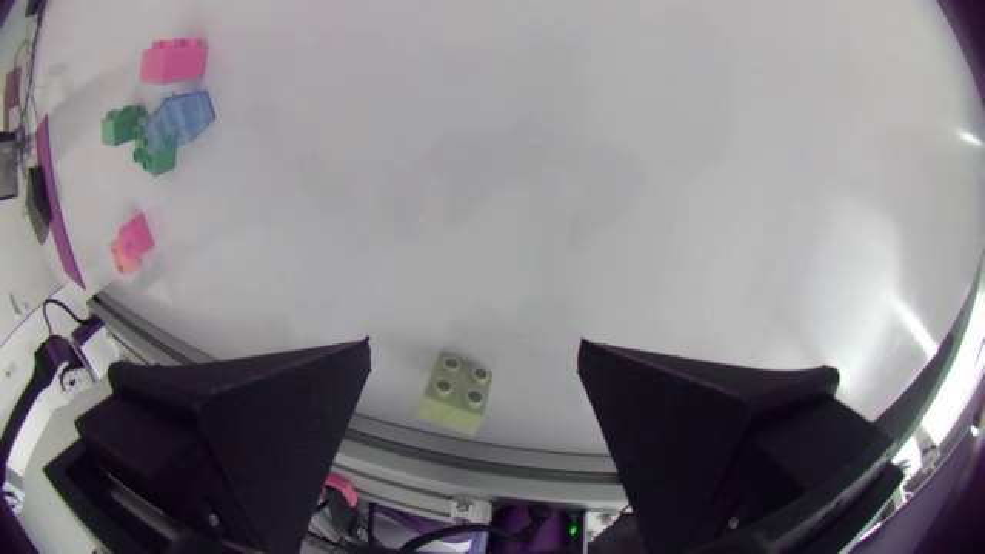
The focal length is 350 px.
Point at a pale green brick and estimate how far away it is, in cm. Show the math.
Pixel: (459, 390)
Edges: (428, 382), (485, 403)
Size in the image = √((485 - 428)² + (403 - 382)²) = 61 px
Physical size ≈ 2.9 cm
Depth = focal length × physical size / size in the image = 350 × 2.9 / 61 = 16.6 cm
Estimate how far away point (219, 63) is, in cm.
12.5
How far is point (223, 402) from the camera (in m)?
0.04
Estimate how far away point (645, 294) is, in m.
0.15
